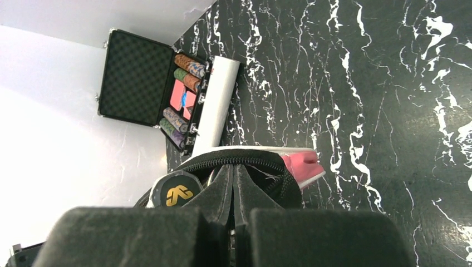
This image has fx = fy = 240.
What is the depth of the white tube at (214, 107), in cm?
62.4
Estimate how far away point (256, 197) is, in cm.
8.8
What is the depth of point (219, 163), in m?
0.142
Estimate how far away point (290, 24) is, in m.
0.504
